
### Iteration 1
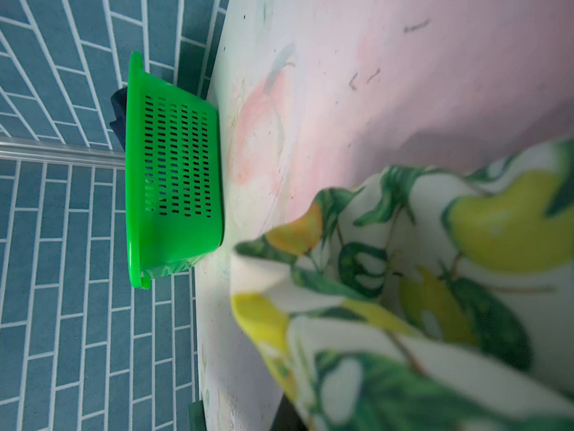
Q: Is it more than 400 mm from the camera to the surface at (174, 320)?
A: yes

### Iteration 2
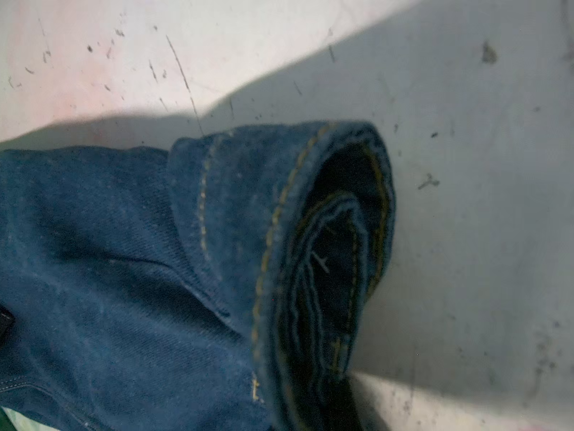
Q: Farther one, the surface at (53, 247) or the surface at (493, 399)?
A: the surface at (53, 247)
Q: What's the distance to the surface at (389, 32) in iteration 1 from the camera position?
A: 88 mm
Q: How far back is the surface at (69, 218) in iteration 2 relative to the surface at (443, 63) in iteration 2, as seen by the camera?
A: 64 mm
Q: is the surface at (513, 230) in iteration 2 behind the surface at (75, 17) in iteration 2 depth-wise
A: no
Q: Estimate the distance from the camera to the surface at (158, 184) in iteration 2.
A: 106 mm
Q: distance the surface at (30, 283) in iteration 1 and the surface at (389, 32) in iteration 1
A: 750 mm
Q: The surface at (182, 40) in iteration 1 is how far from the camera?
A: 377 mm
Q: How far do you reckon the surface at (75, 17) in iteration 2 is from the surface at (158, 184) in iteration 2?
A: 102 mm
